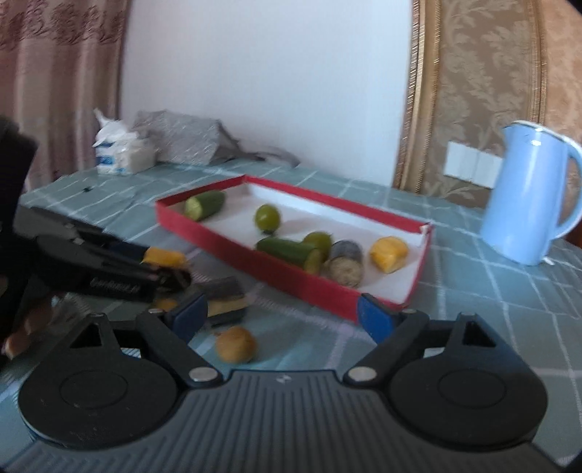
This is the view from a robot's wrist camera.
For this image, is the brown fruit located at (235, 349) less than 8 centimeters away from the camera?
No
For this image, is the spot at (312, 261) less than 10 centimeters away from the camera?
No
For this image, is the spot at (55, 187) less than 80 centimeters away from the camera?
Yes
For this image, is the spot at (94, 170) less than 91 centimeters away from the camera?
Yes
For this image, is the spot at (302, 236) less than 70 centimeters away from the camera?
Yes
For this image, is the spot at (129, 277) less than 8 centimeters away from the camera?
No
